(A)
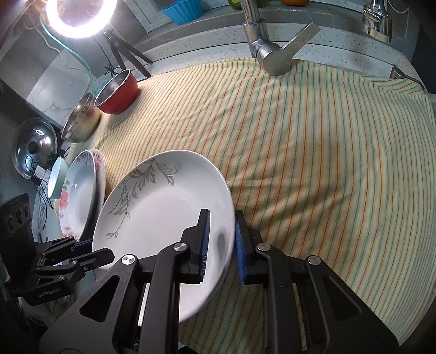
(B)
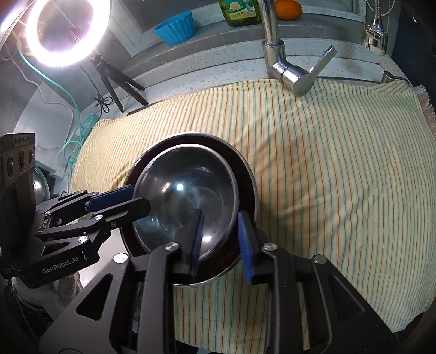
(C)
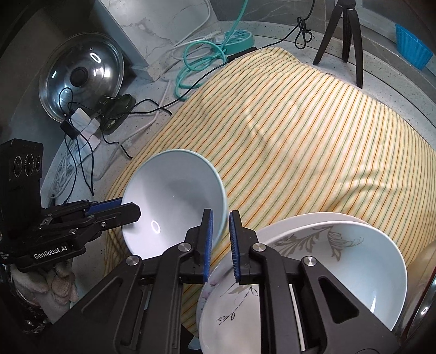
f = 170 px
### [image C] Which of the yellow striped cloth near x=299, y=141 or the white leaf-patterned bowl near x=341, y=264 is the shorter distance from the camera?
In the depth comparison of the yellow striped cloth near x=299, y=141 and the white leaf-patterned bowl near x=341, y=264, the closer one is the white leaf-patterned bowl.

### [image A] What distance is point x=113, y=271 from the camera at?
Point x=113, y=271 sits 5.4 cm from the camera.

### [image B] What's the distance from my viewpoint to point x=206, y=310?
Measured from the camera, point x=206, y=310 is 15.5 cm away.

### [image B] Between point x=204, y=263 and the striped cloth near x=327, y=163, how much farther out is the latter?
Along the optical axis, the striped cloth near x=327, y=163 is offset behind point x=204, y=263 by 5.6 cm.

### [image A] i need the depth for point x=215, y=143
Point x=215, y=143 has a depth from the camera of 19.0 cm.

